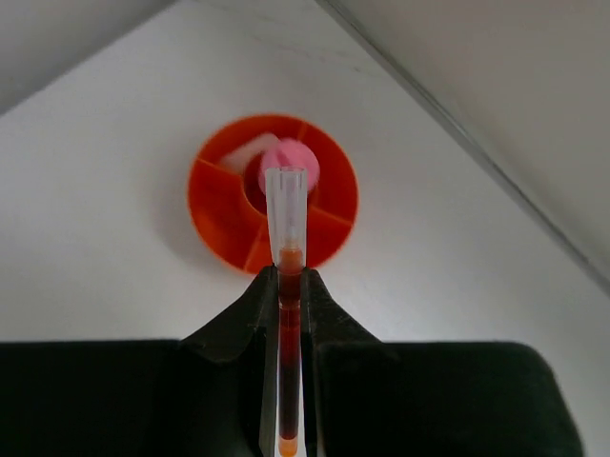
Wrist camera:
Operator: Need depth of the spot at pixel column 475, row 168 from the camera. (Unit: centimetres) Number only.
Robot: 47.7
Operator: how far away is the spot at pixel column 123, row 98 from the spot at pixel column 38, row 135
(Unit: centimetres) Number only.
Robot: 9.1
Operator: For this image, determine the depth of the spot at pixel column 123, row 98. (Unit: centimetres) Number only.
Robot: 39.9
